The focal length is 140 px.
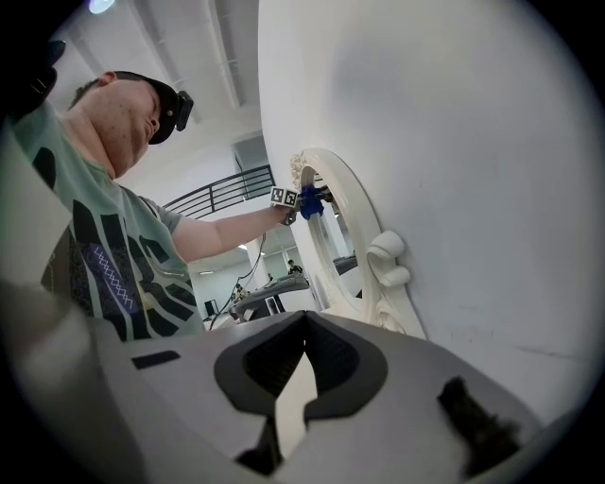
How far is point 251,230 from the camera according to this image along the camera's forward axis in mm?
532

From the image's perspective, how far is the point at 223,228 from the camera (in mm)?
521

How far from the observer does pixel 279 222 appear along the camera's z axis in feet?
1.876

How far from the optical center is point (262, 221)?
536mm

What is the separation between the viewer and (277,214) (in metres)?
0.556

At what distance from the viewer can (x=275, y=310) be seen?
3.640ft

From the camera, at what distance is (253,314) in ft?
3.625
